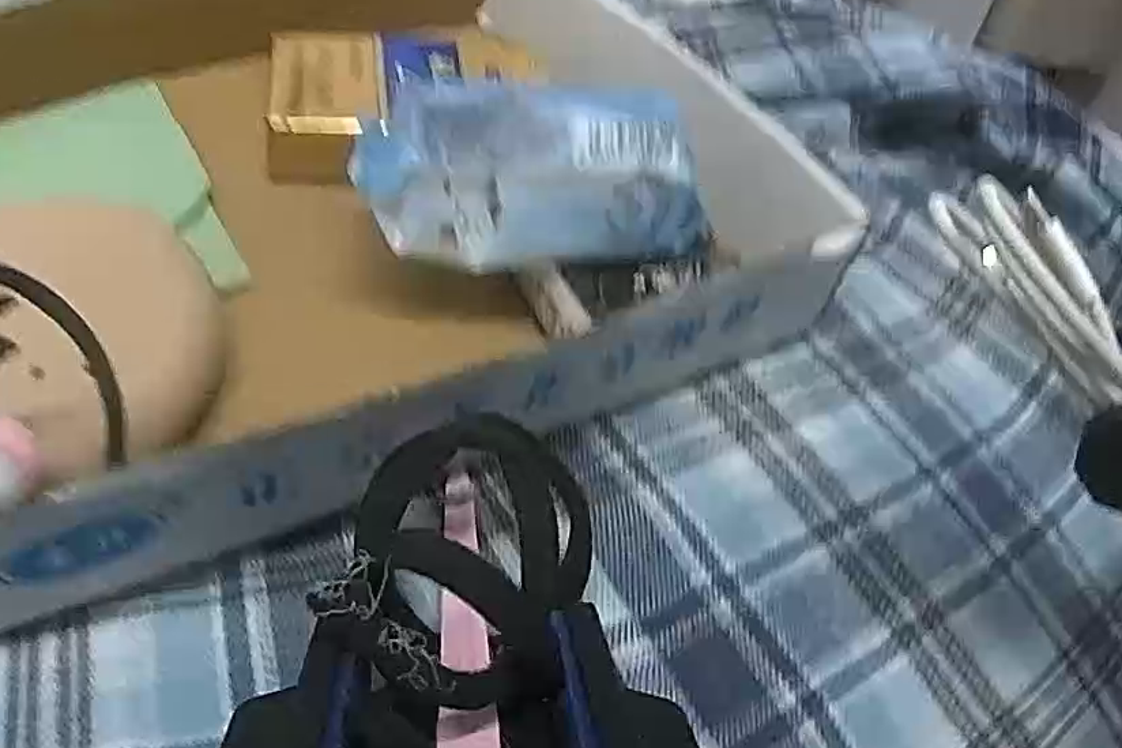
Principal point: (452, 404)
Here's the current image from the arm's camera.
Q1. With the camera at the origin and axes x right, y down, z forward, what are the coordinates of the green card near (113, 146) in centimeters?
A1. -9.9, -7.6, 21.8

